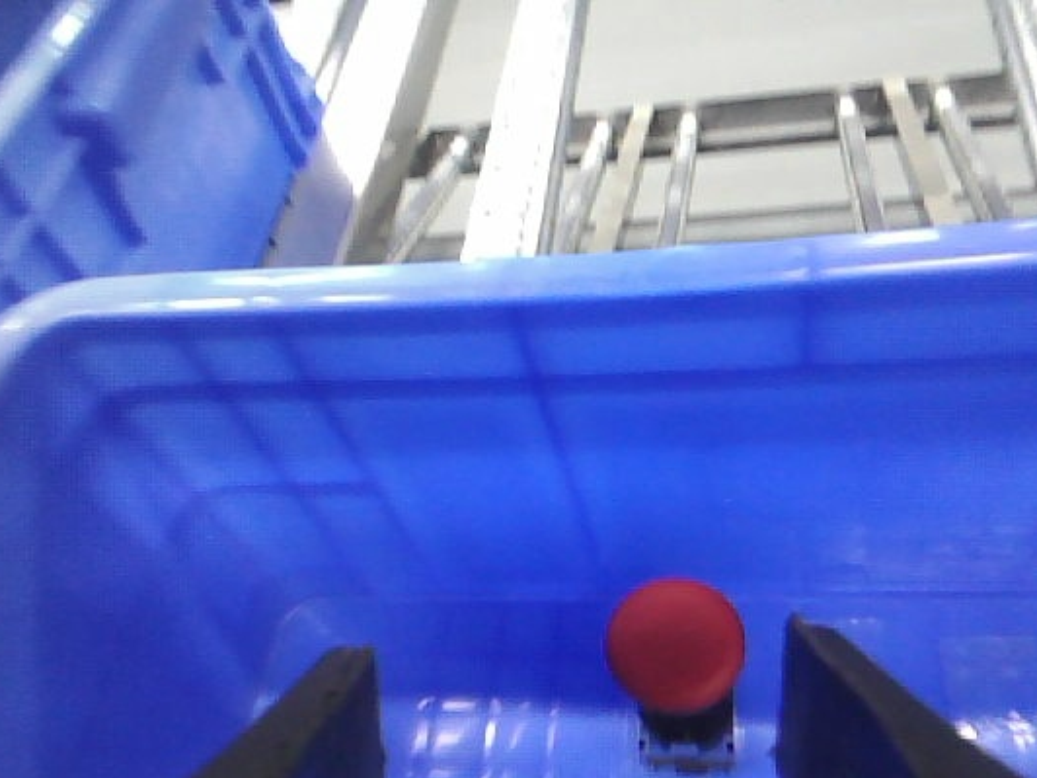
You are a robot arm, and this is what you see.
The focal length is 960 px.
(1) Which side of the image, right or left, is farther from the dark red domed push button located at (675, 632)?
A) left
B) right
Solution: A) left
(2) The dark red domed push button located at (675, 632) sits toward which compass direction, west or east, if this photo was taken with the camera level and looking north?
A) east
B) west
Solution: A) east
